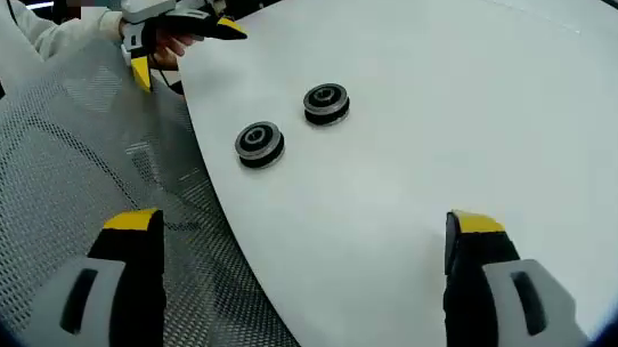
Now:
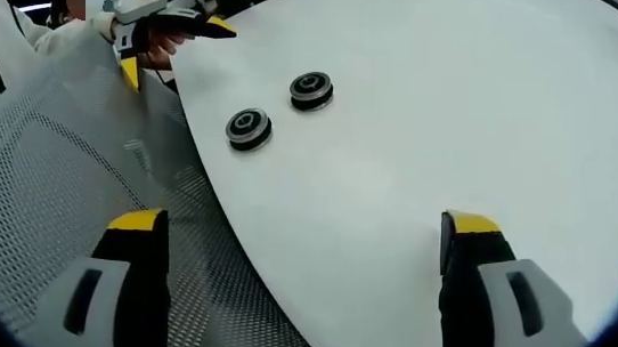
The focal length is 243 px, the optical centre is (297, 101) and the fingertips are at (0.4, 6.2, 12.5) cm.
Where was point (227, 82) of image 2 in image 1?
[236, 88]
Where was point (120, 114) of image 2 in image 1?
[127, 114]
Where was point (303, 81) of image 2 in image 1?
[318, 94]
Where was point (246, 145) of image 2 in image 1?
[257, 162]
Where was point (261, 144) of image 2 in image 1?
[273, 161]
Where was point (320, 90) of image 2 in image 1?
[336, 104]
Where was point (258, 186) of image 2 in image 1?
[269, 205]
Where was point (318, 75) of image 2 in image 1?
[334, 87]
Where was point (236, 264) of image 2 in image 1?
[240, 276]
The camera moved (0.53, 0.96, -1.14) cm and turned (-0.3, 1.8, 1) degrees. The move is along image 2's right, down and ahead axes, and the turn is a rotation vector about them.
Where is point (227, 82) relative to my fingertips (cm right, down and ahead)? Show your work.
In image 1: (236, 88)
Lens distortion: small
Corrected for the turn = (236, 88) rotated by (0.3, -1.8, -1) degrees = (228, 88)
Parallax in y = 88 − 82 = 6 px, too small to triangulate
Depth ≈ 33.4 cm
Right of the camera ≈ -10.0 cm
Down from the camera ≈ -2.7 cm
From the fingertips = (right, down, depth) − fingertips = (-10.0, -2.7, 33.4) − (0.4, 6.2, 12.5) = (-10.4, -8.9, 20.9) cm
Between the fingers? no
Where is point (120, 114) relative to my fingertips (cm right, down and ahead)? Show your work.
In image 1: (127, 114)
Lens distortion: too large to triangulate
Depth ≈ 20.7 cm
Right of the camera ≈ -18.8 cm
Down from the camera ≈ 1.4 cm
From the fingertips = (right, down, depth) − fingertips = (-18.8, 1.4, 20.7) − (0.4, 6.2, 12.5) = (-19.2, -4.8, 8.2) cm
Between the fingers? no
